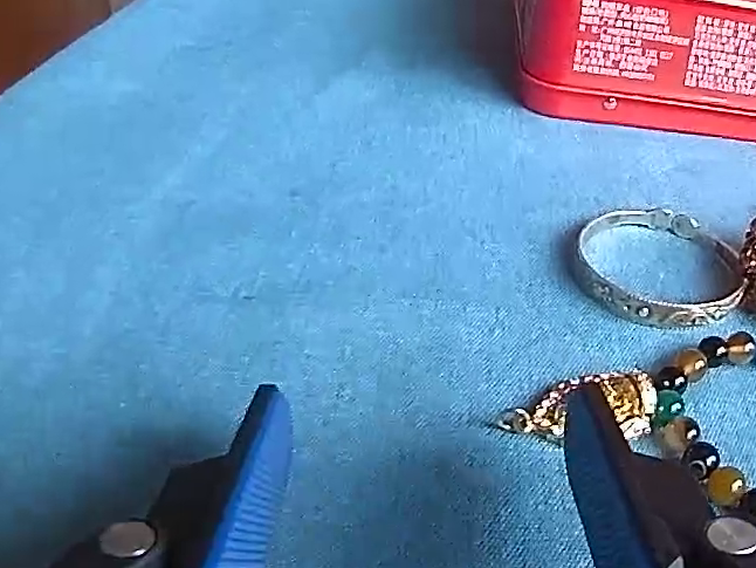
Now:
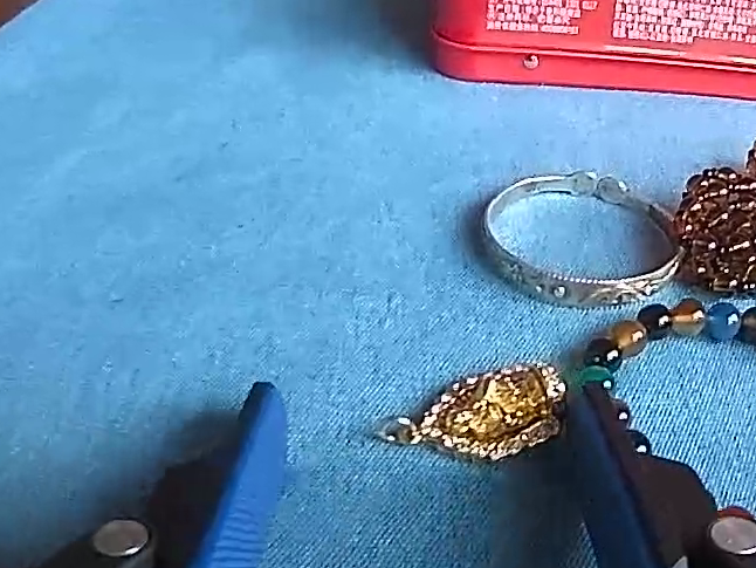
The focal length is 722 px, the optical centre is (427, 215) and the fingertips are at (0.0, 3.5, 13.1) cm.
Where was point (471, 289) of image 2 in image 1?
[566, 306]
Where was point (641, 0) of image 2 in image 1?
[713, 53]
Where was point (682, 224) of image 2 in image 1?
[747, 260]
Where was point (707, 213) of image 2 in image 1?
out of view
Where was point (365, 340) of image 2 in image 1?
[478, 345]
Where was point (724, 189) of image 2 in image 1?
out of view
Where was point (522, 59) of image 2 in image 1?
[602, 100]
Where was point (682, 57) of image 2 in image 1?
[746, 108]
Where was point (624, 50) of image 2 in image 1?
[695, 98]
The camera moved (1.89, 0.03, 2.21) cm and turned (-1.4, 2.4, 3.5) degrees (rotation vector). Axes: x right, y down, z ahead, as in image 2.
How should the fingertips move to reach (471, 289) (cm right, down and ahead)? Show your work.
In image 1: (566, 306)
Lens distortion: small
Corrected for the turn = (566, 306) rotated by (1.4, -2.4, -3.5) degrees = (539, 280)
Shift in x = 539 - 471 = 68 px
Pixels from centre = 539 - 427 = 112 px
Depth = (focal length × move right - pixels from centre × move ahead) / shift = (722 × 1.89 - 112 × 2.21) / 68 = (1364.58 - 247.52) / 68 = 1117.06 / 68 = 16.4 cm
Right of the camera = (x - centre x) × depth / focal length = (471 - 427) × 16.4 / 722 = 1.0 cm
Down from the camera = (y - centre y) × depth / focal length = (289 - 215) × 16.4 / 722 = 1.7 cm
From the fingertips = (right, down, depth) - fingertips = (1.0, 1.7, 16.4) - (0.0, 3.5, 13.1) = (1.0, -1.8, 3.3) cm
Would the fingertips close on that exact spot? no
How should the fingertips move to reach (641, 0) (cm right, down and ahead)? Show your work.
In image 1: (713, 53)
Lens distortion: too large to triangulate
Depth by eye ≈ 22.9 cm
Right of the camera ≈ 7.2 cm
Down from the camera ≈ -7.3 cm
From the fingertips = (right, down, depth) - fingertips = (7.2, -7.3, 22.9) - (0.0, 3.5, 13.1) = (7.2, -10.8, 9.8) cm
Would the fingertips close on that exact spot? no
